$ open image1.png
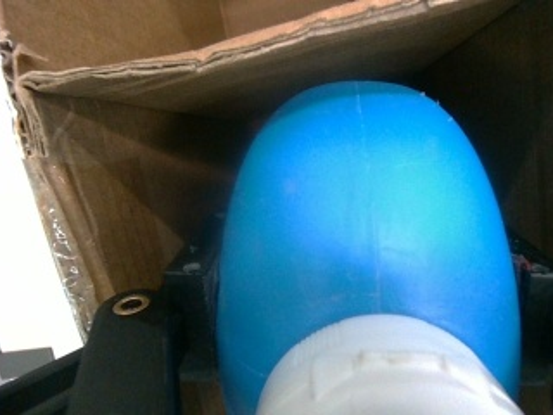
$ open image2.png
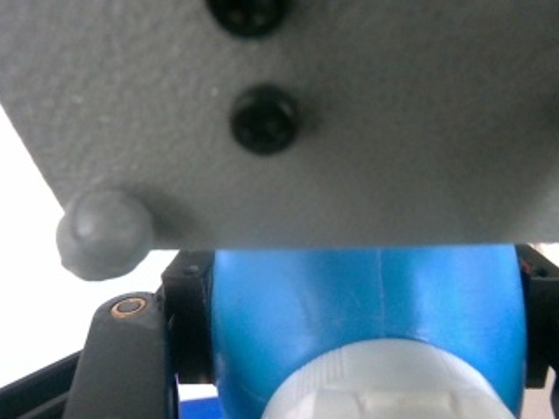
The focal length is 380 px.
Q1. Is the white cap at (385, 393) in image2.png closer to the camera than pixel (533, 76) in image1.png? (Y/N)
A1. Y.

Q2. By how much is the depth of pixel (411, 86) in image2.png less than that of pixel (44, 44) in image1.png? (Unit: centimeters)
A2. 2.7 centimeters.

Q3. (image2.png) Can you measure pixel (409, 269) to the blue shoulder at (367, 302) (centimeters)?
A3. 0.9 centimeters.

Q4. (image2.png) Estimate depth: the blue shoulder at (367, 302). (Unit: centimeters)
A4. 6.1 centimeters.

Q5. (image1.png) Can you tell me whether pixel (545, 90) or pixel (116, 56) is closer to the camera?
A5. Pixel (545, 90).

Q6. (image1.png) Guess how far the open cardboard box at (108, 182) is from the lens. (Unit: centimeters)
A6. 7.8 centimeters.

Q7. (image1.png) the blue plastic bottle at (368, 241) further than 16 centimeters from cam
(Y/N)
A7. N.

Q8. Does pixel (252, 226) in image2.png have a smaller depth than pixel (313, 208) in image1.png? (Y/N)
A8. Y.

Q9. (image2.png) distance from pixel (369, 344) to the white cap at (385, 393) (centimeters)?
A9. 0.9 centimeters.

